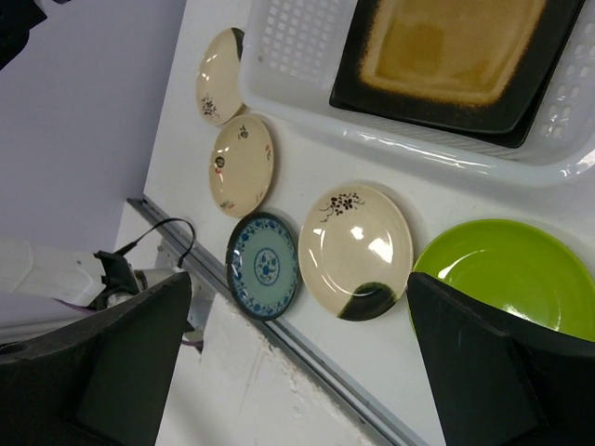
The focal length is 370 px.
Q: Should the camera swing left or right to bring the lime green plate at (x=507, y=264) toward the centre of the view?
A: right
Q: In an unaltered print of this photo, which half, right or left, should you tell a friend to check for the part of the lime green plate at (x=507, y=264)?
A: right
